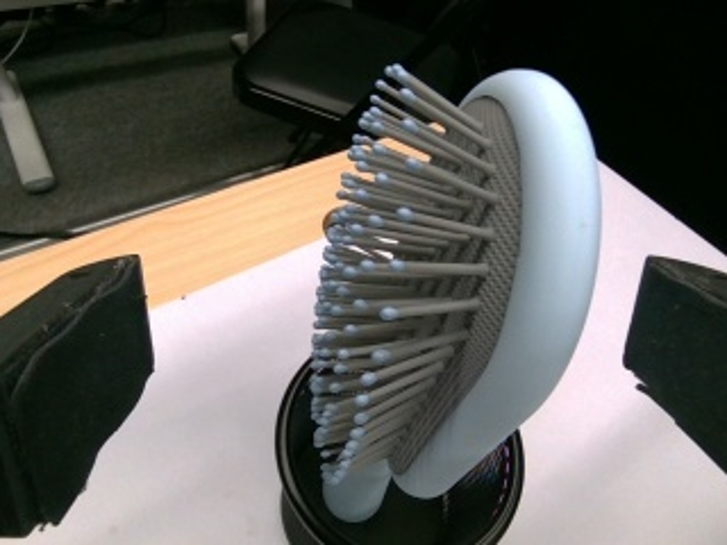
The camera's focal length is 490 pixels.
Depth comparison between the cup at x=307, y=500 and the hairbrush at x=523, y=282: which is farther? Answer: the cup
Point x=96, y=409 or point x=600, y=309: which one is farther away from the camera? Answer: point x=600, y=309
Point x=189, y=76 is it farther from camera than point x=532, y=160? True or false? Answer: true
